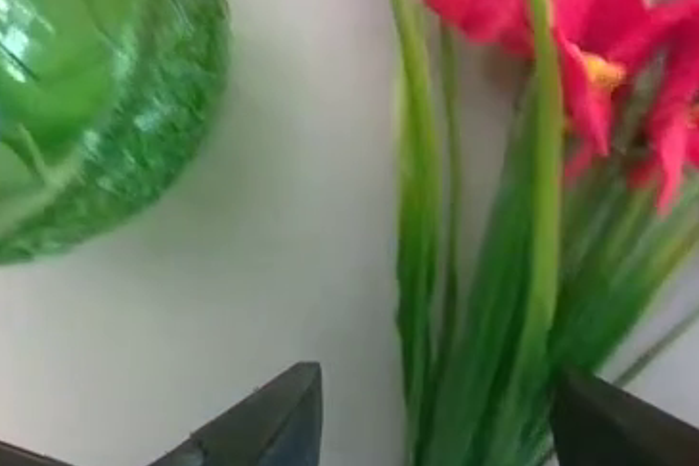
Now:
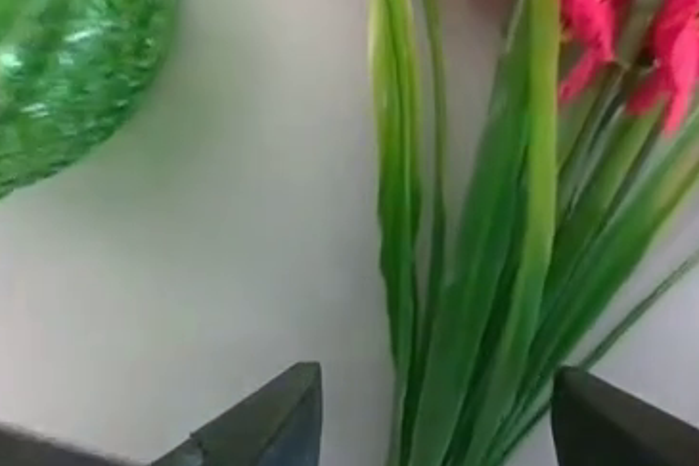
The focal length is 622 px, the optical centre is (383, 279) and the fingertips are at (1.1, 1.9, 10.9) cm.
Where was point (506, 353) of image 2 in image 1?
[512, 400]
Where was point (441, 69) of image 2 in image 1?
[457, 142]
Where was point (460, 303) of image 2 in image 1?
[470, 355]
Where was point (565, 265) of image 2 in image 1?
[570, 322]
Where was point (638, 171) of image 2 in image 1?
[639, 237]
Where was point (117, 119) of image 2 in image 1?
[166, 185]
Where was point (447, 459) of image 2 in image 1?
out of view
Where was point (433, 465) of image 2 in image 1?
out of view
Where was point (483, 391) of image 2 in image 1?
[489, 436]
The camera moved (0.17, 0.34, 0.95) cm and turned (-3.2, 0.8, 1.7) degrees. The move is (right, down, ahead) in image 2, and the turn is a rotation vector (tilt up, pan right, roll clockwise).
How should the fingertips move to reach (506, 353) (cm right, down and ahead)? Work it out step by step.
In image 1: (512, 400)
Lens distortion: small
With the camera's turn undone = (512, 400) rotated by (3.2, -0.8, -1.7) degrees = (505, 360)
Disparity in y = 360 - 353 = 7 px, too small to triangulate
Depth ≈ 11.4 cm
Right of the camera = (x - centre x) * depth / focal length = (506 - 383) * 11.4 / 622 = 2.3 cm
Down from the camera = (y - centre y) * depth / focal length = (353 - 279) * 11.4 / 622 = 1.4 cm
From the fingertips = (right, down, depth) - fingertips = (2.3, 1.4, 11.4) - (1.1, 1.9, 10.9) = (1.2, -0.5, 0.5) cm
Between the fingers? maybe
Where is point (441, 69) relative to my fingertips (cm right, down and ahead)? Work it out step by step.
In image 1: (457, 142)
Lens distortion: small
With the camera's turn undone = (457, 142) rotated by (3.2, -0.8, -1.7) degrees = (445, 103)
Disparity in y = 103 - 69 = 34 px
Pixels from centre = 103 - 279 = -176 px
Depth = (focal length * move down - pixels from centre * move ahead) / disparity = (622 * 0.34 - (-176) * 0.95) / 34 = (211.48 - (-167.2)) / 34 = 378.68 / 34 = 11.1 cm
Right of the camera = (x - centre x) * depth / focal length = (441 - 383) * 11.1 / 622 = 1.0 cm
Down from the camera = (y - centre y) * depth / focal length = (69 - 279) * 11.1 / 622 = -3.7 cm
From the fingertips = (right, down, depth) - fingertips = (1.0, -3.7, 11.1) - (1.1, 1.9, 10.9) = (-0.1, -5.6, 0.2) cm
Between the fingers? no
